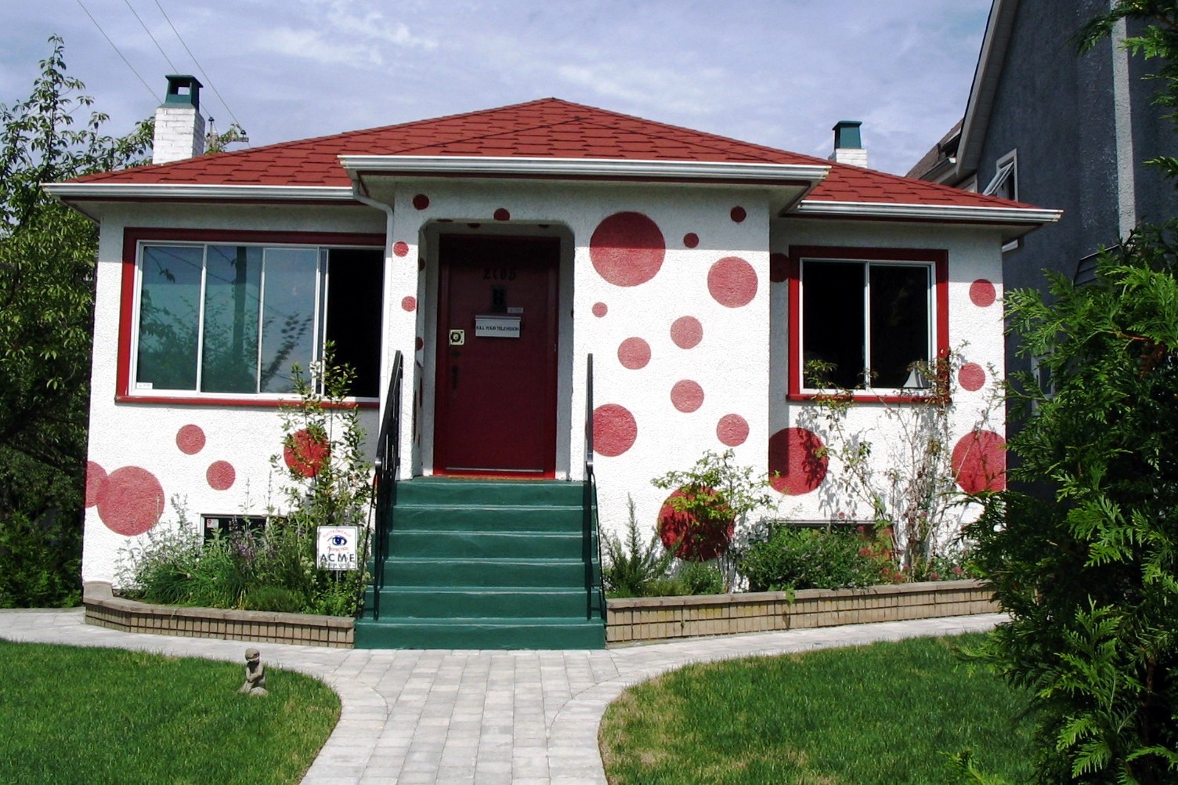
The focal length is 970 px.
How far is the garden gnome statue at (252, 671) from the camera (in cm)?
571.5
